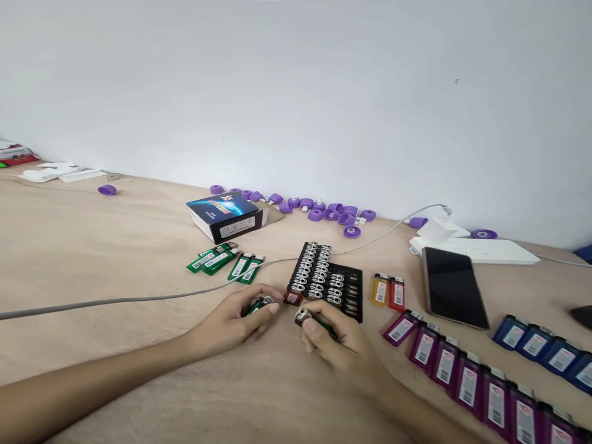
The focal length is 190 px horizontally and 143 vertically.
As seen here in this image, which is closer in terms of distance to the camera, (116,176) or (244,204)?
(244,204)

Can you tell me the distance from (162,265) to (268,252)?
21.3 cm

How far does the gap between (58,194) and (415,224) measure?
1.034 metres

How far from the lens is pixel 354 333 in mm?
226

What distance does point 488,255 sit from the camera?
46.3 cm

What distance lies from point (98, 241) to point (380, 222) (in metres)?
0.701

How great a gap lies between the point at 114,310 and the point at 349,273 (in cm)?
40.0

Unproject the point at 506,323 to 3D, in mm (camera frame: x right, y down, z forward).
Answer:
(324, 211, 353)

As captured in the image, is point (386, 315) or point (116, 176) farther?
point (116, 176)

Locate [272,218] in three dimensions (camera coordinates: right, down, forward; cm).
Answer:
(-6.5, -1.2, 50.0)

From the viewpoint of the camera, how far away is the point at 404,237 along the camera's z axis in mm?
510

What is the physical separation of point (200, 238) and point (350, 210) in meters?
0.399

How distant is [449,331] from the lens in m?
0.316

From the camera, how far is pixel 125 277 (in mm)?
310

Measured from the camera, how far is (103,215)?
42.9cm

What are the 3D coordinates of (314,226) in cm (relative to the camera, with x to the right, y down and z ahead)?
(4.5, 1.6, 50.6)

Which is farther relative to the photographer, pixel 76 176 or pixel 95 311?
pixel 76 176

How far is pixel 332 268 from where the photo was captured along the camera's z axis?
0.380 metres

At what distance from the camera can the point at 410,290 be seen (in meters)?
0.375

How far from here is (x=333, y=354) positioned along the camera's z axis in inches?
8.18

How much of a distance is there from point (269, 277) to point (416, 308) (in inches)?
9.71
